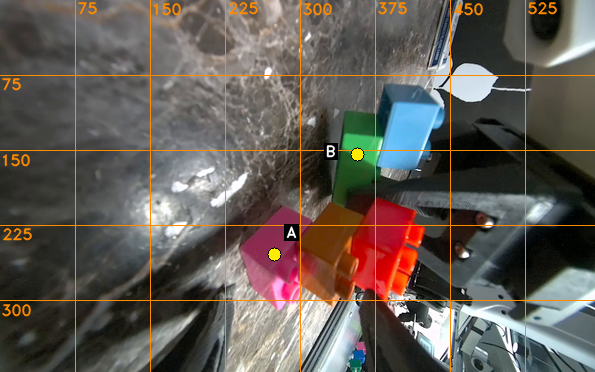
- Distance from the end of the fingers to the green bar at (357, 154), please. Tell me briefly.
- Estimated at 7.3 cm.
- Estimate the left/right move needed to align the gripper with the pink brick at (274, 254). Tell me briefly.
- Approximately 0.8 cm left.
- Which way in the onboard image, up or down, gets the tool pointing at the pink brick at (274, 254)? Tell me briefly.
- Shift up.
